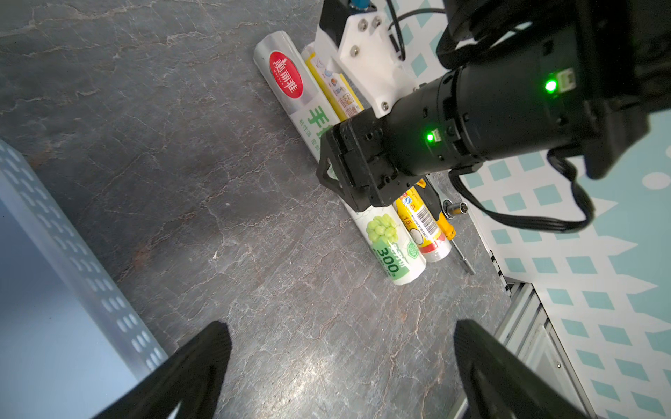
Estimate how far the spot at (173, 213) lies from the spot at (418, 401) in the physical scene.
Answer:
approximately 33.2 cm
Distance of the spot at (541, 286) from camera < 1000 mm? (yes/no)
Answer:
yes
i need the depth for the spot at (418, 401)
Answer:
approximately 28.0 cm
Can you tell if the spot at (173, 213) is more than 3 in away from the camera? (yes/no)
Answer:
yes
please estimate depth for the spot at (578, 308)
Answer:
approximately 40.0 cm
